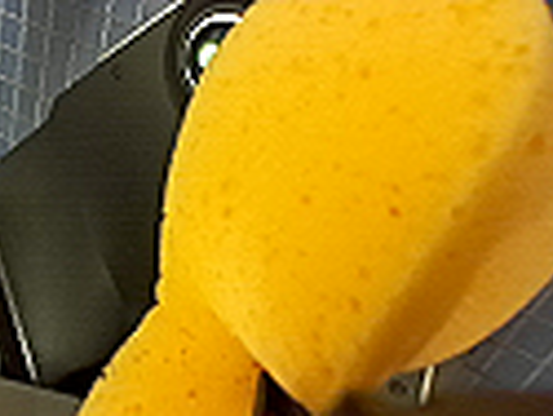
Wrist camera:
**What is the depth value of the spot at pixel (72, 307)?**
Approx. 35.8 centimeters

**Which is closer: the spot at pixel (6, 117), the spot at pixel (510, 342)?**
The spot at pixel (510, 342)

**Work out how far the spot at pixel (11, 365) is from the camera's viewpoint.**
Approx. 38.7 centimeters

**which is nearer, the spot at pixel (103, 303) or the spot at pixel (126, 55)**
The spot at pixel (126, 55)

**how far away is the spot at pixel (103, 245) from the camera in this shot**
Approx. 30.4 centimeters

**need distance the spot at pixel (72, 307) to the spot at pixel (103, 303)**
Approx. 4.3 centimeters

**Next, the distance between the spot at pixel (6, 117) and the spot at pixel (103, 245).**
Approx. 54.1 centimeters

**For the log: distance between the spot at pixel (11, 365) and the spot at pixel (510, 342)?**
Approx. 60.3 centimeters

